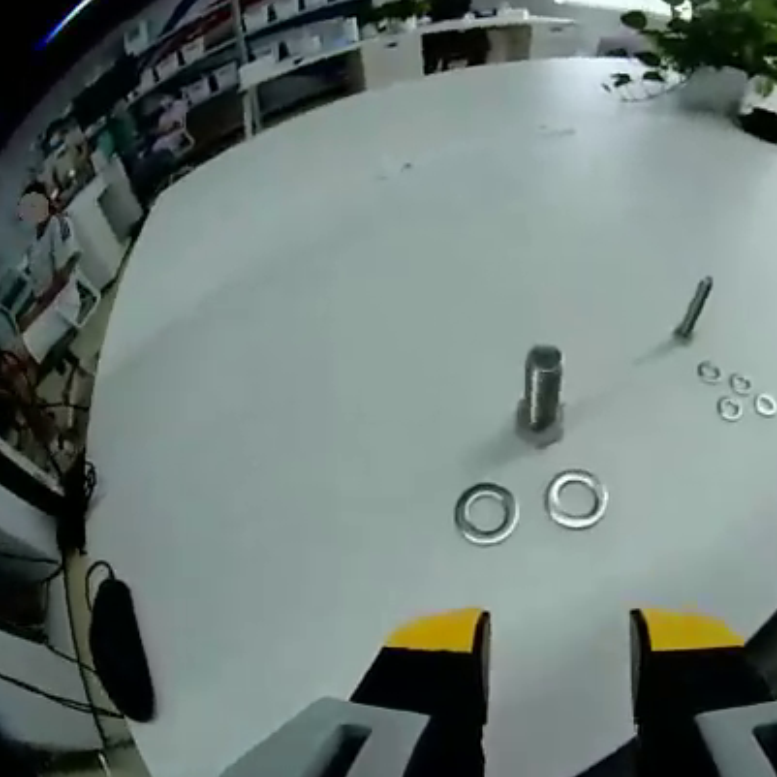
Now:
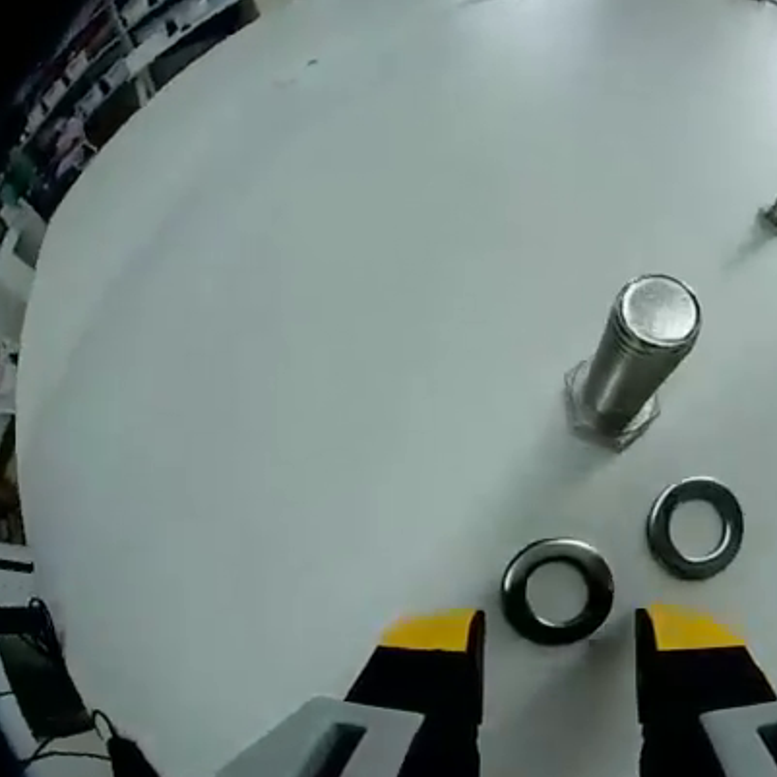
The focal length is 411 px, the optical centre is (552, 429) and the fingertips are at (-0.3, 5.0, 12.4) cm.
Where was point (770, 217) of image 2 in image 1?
[680, 332]
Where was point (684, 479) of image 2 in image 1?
[574, 469]
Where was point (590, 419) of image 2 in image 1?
[525, 427]
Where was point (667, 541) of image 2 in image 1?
[556, 503]
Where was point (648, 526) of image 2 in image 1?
[546, 491]
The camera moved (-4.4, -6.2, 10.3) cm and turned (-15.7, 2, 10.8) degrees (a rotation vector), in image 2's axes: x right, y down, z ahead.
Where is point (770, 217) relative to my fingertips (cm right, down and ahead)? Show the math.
Same point in image 1: (680, 332)
Lens distortion: too large to triangulate
Depth ≈ 16.6 cm
Right of the camera ≈ 11.0 cm
Down from the camera ≈ -10.7 cm
From the fingertips = (right, down, depth) - fingertips = (11.0, -10.7, 16.6) - (-0.3, 5.0, 12.4) = (11.3, -15.7, 4.2) cm
Between the fingers? no
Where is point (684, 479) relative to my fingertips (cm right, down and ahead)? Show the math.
Same point in image 1: (574, 469)
Lens distortion: small
With the camera's turn undone = (574, 469) rotated by (15.7, -2, -10.8) degrees = (556, 353)
Disparity in x = 556 - 684 = -128 px
Pixels from centre = 556 - 552 = 4 px
Depth = (focal length × move right - pixels from centre × move ahead) / disparity = (411 × (-4.4) - 4 × 10.3) / (-128) = (-1808.4 - 41.2) / (-128) = -1849.6 / (-128) = 14.4 cm
Right of the camera ≈ 4.9 cm
Down from the camera ≈ 1.8 cm
From the fingertips = (right, down, depth) - fingertips = (4.9, 1.8, 14.4) - (-0.3, 5.0, 12.4) = (5.2, -3.2, 2.0) cm
Between the fingers? no
